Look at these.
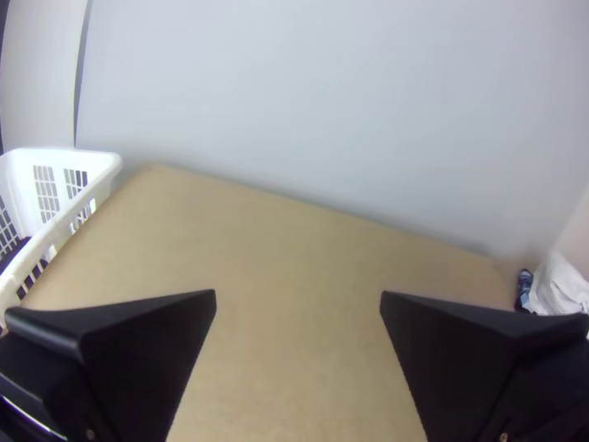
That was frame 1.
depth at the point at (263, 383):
25.1cm.
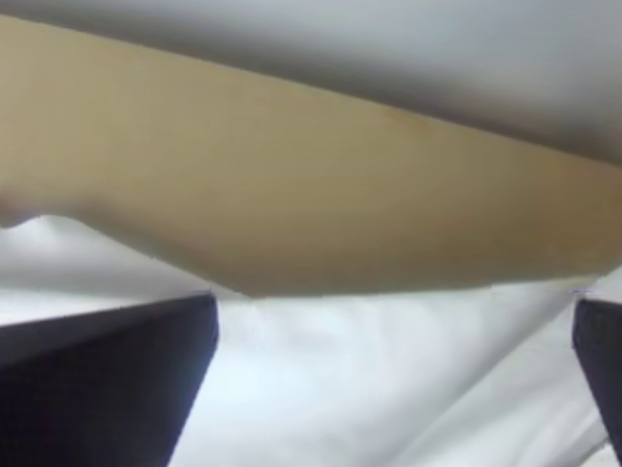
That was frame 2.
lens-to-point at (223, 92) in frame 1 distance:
62.8cm.
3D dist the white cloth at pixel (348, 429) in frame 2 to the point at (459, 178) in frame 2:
26.4cm.
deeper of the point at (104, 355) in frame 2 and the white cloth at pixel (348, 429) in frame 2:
The white cloth at pixel (348, 429) in frame 2.
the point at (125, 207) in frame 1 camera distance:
40.1cm.
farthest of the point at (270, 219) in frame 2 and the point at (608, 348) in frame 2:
The point at (270, 219) in frame 2.
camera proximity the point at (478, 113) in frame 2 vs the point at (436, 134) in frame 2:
The point at (436, 134) in frame 2.
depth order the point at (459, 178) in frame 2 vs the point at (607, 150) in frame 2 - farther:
The point at (607, 150) in frame 2.
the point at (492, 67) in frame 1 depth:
52.4cm.
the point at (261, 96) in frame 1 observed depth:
63.0cm.
